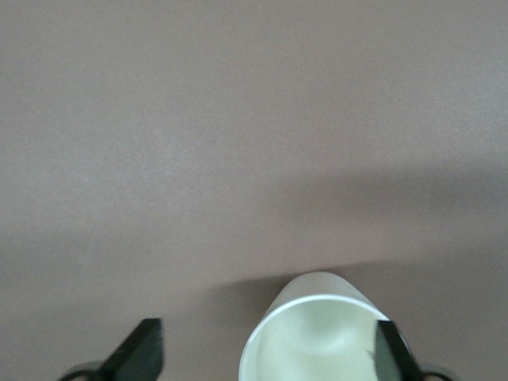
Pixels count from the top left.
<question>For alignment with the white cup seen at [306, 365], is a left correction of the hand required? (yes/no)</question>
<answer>no</answer>
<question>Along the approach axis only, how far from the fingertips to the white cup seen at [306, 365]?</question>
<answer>5.7cm</answer>
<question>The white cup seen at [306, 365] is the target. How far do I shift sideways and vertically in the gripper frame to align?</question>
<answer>1.9cm right, then 4.2cm down</answer>
